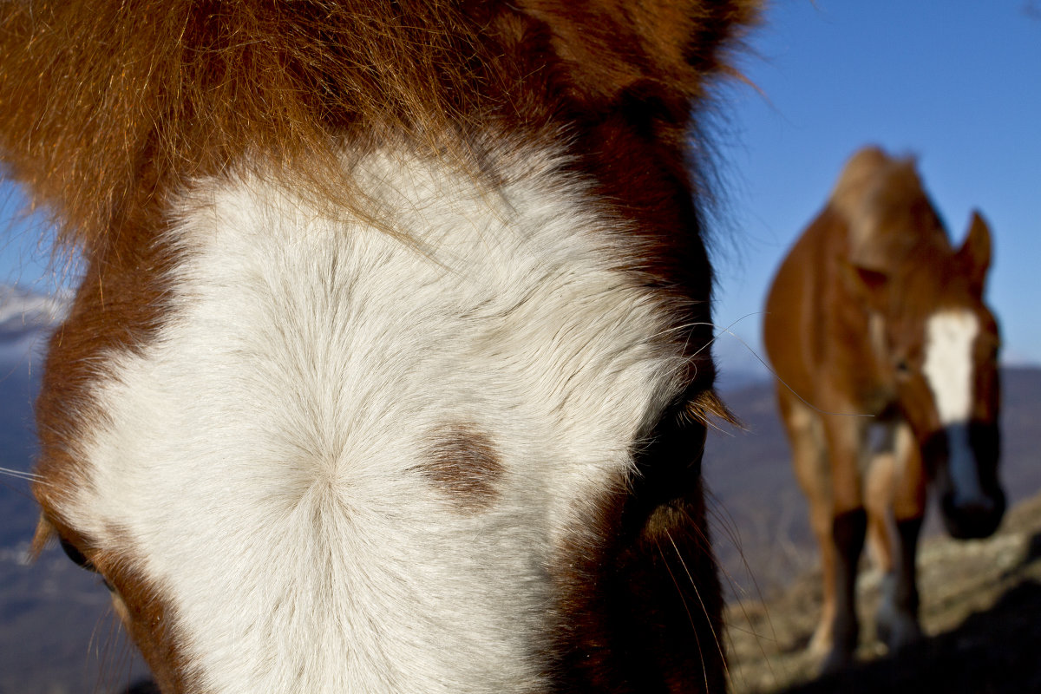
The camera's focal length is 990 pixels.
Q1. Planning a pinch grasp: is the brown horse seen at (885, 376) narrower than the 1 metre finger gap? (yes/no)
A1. Yes.

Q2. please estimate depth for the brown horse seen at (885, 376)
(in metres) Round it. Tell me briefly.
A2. Its depth is about 2.9 metres.

